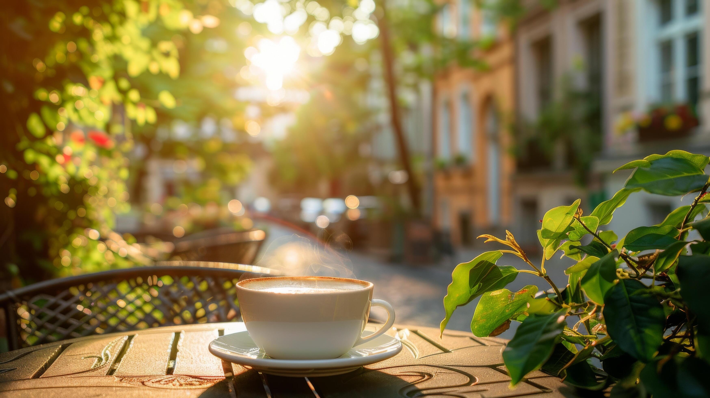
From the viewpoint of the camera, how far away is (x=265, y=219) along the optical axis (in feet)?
112

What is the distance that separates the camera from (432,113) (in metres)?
15.4

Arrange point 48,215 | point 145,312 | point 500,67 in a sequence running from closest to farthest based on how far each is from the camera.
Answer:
point 145,312 → point 48,215 → point 500,67

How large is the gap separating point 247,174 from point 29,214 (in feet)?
34.0

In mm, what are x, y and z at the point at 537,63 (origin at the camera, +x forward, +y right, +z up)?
(15391, 4447, 3304)

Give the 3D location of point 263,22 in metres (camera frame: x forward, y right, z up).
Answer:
(7.34, -1.07, 2.05)

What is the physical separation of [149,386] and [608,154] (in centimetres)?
1105

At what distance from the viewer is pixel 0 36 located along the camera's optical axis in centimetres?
304

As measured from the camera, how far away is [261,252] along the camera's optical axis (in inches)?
551

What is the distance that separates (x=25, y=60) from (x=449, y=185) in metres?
17.8

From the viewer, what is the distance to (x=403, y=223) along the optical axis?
13672mm

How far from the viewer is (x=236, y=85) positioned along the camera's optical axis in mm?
11117

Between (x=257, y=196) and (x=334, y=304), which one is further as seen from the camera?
(x=257, y=196)

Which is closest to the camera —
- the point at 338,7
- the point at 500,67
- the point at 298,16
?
the point at 338,7

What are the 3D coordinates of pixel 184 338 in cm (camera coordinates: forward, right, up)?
(154, -42, -34)

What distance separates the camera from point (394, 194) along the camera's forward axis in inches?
722

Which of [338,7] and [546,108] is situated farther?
[546,108]

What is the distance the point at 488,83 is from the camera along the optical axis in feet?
57.7

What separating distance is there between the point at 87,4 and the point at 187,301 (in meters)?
1.84

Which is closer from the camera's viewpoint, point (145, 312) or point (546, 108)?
point (145, 312)

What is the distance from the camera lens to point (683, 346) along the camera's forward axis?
0.85m

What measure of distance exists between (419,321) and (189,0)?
3.81m

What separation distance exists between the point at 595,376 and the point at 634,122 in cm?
987
